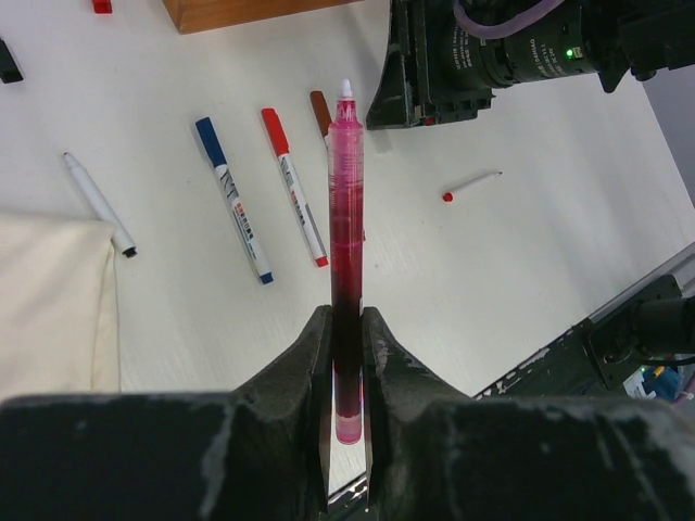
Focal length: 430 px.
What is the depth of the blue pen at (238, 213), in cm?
33.3
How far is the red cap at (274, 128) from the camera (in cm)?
36.6
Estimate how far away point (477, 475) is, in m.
0.030
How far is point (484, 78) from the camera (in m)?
0.284
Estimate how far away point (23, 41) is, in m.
0.295
